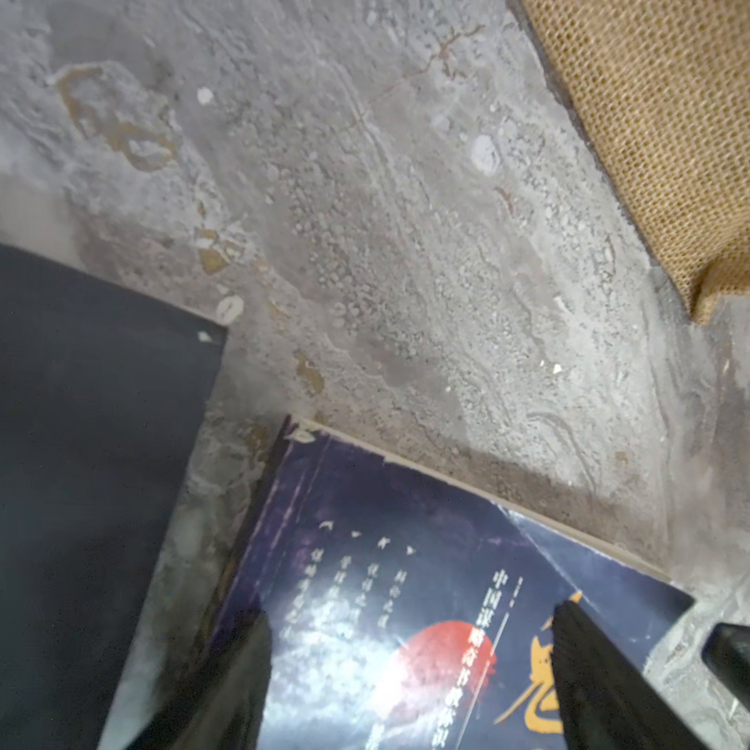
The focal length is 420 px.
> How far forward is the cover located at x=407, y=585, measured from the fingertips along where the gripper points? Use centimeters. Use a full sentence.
The forward offset of the cover located at x=407, y=585 from the gripper's fingertips along the gripper's axis is 1.1 centimeters.
